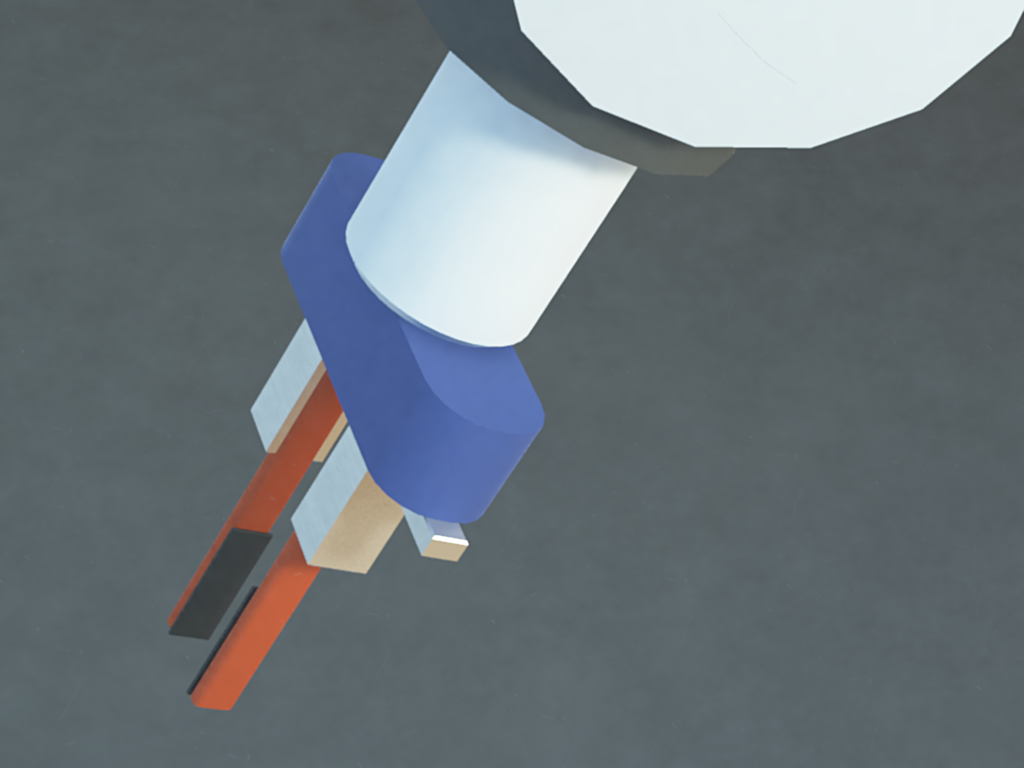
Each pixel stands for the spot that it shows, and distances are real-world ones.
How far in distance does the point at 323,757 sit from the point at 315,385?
1289 mm

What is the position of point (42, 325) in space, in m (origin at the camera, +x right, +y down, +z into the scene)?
(-0.417, -0.052, 2.135)

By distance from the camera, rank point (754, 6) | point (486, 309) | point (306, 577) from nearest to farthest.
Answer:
1. point (754, 6)
2. point (486, 309)
3. point (306, 577)

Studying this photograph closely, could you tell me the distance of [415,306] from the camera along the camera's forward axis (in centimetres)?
50.8

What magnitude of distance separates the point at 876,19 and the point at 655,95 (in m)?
0.04

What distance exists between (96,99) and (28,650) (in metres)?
0.69

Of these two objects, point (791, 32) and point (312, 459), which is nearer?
point (791, 32)

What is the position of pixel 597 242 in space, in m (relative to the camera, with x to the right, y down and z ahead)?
(0.079, -0.131, 2.223)

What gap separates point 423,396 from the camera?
499 millimetres

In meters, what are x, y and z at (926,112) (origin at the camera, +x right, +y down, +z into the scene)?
(0.408, -0.267, 2.364)

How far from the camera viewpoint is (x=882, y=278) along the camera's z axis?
7.196ft

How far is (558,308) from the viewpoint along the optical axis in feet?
7.08

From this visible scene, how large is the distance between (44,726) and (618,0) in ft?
4.84

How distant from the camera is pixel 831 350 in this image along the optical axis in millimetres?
2126

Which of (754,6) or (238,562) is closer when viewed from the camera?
(754,6)

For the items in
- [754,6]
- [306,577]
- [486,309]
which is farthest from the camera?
[306,577]

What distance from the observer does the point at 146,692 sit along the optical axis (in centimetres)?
185.1

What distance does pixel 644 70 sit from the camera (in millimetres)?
451

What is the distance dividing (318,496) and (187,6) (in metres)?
1.99

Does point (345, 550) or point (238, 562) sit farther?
point (238, 562)

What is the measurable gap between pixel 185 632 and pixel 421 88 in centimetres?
181.9

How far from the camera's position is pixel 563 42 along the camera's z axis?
1.464 feet

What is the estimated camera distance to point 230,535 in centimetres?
57.7
